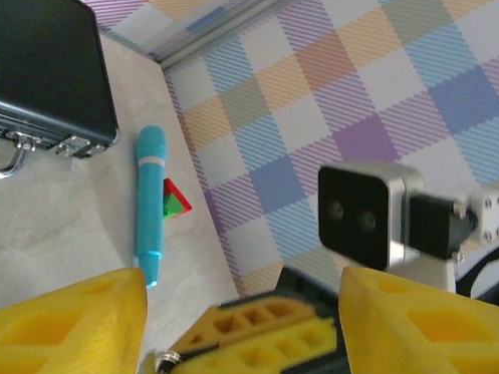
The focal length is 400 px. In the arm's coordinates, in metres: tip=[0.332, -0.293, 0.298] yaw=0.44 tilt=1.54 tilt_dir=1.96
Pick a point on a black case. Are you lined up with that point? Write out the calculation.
Black case: pixel (14, 61)
Where the gripper would land if lowered straight down: left of the image
Gap right in the image: about -0.076 m (measured in the arm's xy plane; from this camera angle, the point appears right of the landing spot)
Gap up in the image: about 0.282 m
Image right, in the arm's axes = (cos(yaw), sin(yaw)) = (cos(0.44), sin(0.44)) = (0.905, 0.426)
Image up, in the arm's axes = (-sin(yaw), cos(yaw)) = (-0.426, 0.905)
Move = gap right * image right + gap up * image up = -0.076 * (0.905, 0.426) + 0.282 * (-0.426, 0.905) = (-0.189, 0.223) m
New position = tip + move = (0.332, -0.293) + (-0.189, 0.223) = (0.143, -0.070) m
Length of the move = sqrt((-0.189)^2 + 0.223^2) = 0.292 m
Lined up (within 0.02 m)? 0.292 >= 0.02, so no
